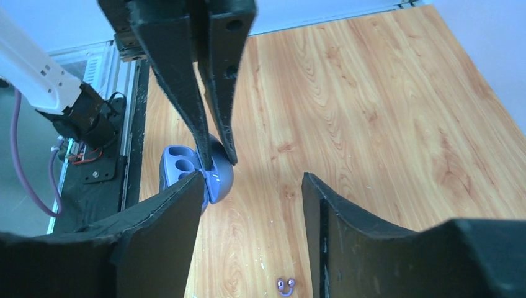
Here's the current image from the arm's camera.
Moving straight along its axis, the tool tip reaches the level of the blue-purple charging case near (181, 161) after 3.5 cm.
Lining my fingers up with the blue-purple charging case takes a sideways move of 5.2 cm left.
